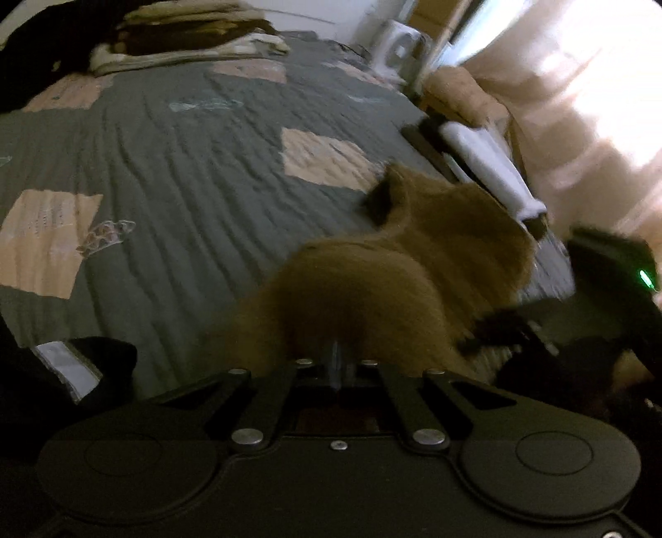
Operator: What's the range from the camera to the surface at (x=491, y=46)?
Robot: about 1.187 metres
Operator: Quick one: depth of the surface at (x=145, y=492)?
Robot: about 0.037 metres
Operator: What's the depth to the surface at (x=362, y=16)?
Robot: about 1.359 metres
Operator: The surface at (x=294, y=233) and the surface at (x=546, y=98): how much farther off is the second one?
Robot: about 0.690 metres
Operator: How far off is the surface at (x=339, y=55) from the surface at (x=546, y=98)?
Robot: about 1.065 metres
